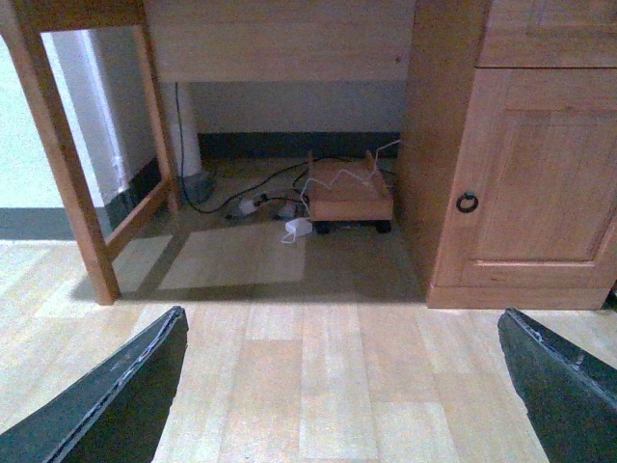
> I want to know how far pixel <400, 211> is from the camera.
~114.5 centimeters.
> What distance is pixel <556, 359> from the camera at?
~7.9 centimeters.
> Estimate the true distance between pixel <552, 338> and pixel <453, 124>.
~75.0 centimeters.
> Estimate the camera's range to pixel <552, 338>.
~8.4 centimeters.
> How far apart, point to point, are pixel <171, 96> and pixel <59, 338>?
~75.3 centimeters.
